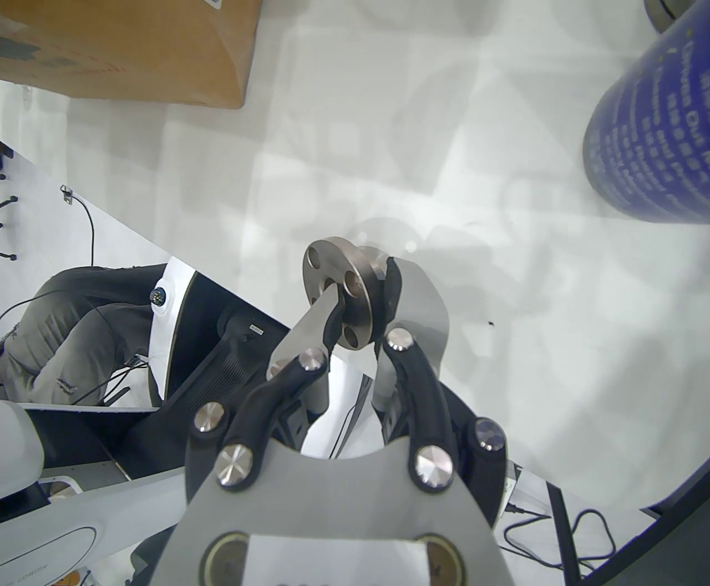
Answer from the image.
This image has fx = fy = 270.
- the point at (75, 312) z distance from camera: 673 millimeters
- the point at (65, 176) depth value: 306 millimeters
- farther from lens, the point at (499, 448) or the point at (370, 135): The point at (370, 135)
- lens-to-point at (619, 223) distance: 105 millimeters
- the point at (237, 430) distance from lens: 66 millimeters
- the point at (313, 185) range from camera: 163 millimeters
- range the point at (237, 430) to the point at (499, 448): 67 millimeters
